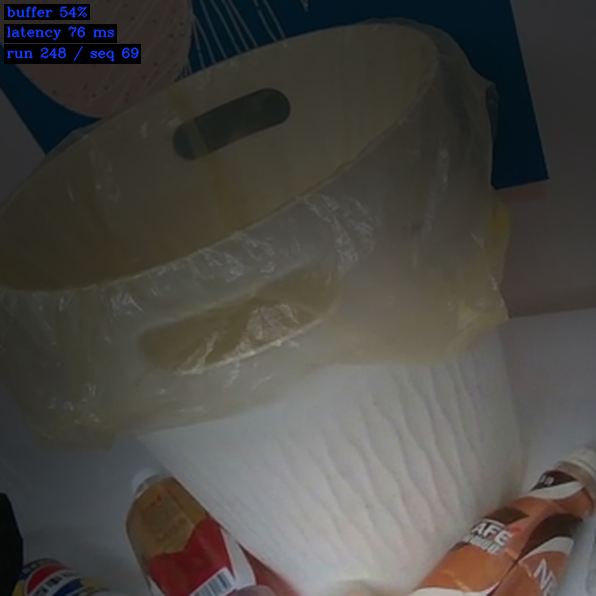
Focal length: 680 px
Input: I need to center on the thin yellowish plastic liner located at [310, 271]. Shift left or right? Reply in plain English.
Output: Left, no doubt.
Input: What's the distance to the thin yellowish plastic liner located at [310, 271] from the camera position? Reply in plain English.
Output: It's about 0.265 m away.
